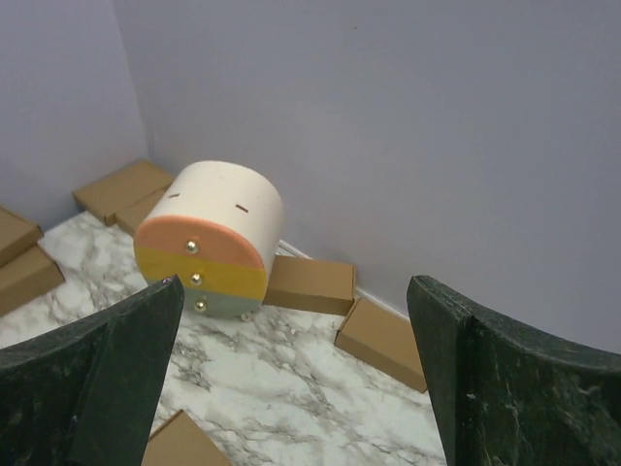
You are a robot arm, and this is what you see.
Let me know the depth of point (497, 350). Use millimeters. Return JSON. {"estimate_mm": 81}
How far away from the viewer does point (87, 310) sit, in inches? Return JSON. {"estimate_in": 28.6}
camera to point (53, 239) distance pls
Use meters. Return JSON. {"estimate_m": 0.843}
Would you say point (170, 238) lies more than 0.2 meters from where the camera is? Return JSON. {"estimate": true}
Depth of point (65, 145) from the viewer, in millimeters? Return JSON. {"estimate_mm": 851}
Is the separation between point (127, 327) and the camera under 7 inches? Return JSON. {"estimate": true}
